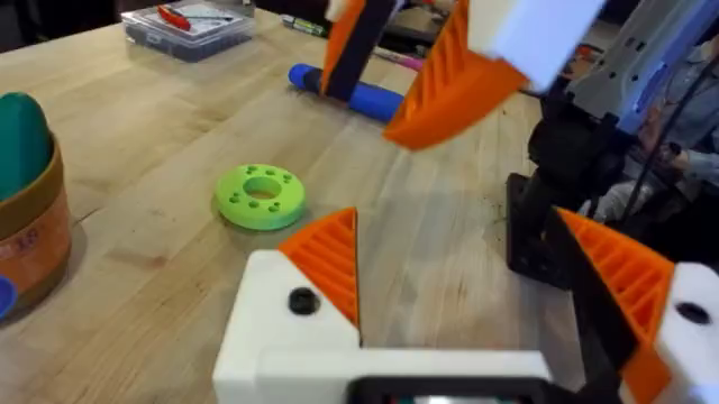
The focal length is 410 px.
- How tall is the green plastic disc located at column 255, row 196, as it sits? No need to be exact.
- approximately 2cm
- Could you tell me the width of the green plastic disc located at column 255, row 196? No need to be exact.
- approximately 8cm
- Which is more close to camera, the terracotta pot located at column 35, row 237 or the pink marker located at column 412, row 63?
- the terracotta pot
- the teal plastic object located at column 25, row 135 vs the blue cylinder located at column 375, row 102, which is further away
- the blue cylinder
